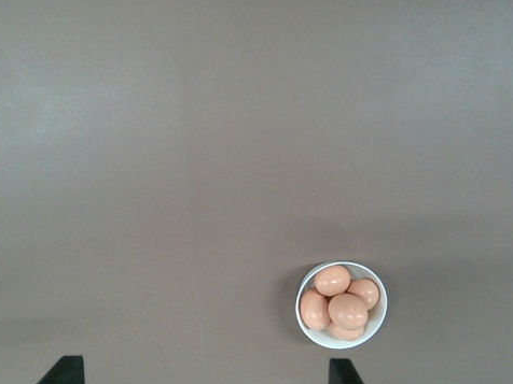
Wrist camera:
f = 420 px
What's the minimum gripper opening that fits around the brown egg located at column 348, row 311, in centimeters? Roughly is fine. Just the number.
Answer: 5
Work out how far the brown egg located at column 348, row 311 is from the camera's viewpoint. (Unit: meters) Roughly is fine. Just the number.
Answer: 0.51
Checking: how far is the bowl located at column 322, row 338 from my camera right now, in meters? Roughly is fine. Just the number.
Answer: 0.55
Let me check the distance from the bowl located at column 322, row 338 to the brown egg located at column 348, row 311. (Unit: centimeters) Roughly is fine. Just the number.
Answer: 6
